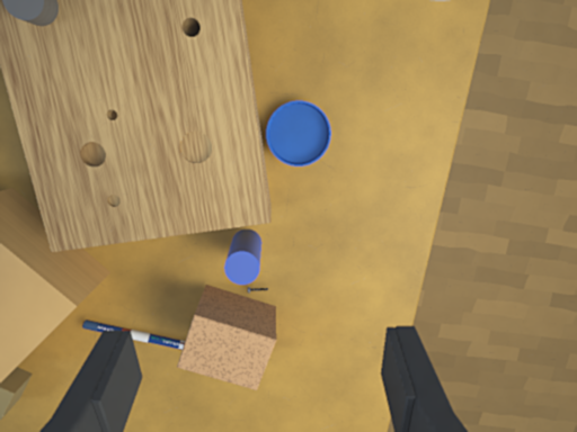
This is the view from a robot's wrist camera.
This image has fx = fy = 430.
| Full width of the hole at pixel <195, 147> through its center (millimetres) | 23 |
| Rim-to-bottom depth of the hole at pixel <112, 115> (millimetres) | 9 |
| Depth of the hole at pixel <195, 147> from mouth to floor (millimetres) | 3 |
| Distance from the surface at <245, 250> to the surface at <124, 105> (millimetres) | 133 |
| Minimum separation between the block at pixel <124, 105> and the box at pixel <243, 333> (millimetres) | 64 |
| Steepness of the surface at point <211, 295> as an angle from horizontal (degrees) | 90 |
